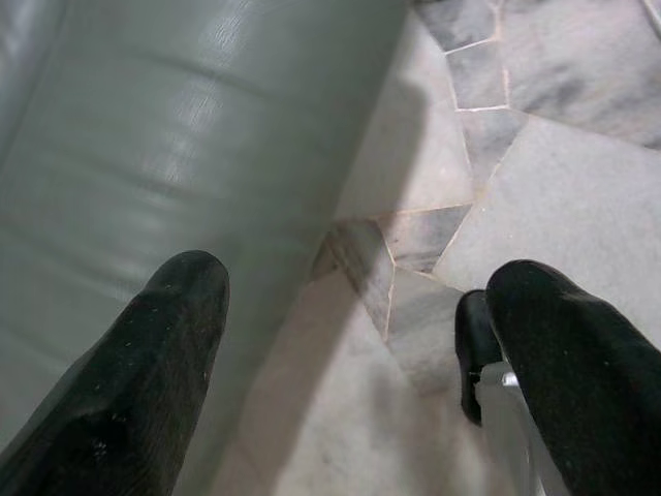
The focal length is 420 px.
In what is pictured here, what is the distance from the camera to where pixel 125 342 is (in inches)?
2.60

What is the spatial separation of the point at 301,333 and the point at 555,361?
0.66 m

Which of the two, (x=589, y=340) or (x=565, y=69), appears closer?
(x=589, y=340)

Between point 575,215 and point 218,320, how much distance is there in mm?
674

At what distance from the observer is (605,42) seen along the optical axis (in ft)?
2.11

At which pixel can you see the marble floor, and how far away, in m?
[538,187], 0.652 m

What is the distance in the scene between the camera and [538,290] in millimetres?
87

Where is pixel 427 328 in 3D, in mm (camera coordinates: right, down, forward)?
(148, 131, 673)

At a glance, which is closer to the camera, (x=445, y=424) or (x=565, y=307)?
(x=565, y=307)

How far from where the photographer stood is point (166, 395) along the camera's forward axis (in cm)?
6.6

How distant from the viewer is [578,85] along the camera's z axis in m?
0.65

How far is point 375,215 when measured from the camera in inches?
27.49

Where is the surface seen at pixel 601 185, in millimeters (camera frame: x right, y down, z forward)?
(404, -92, 636)

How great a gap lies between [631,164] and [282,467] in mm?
730

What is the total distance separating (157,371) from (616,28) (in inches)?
32.08

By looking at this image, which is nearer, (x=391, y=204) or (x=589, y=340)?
(x=589, y=340)

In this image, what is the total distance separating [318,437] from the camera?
697 millimetres

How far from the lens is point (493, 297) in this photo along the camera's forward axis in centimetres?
10.4
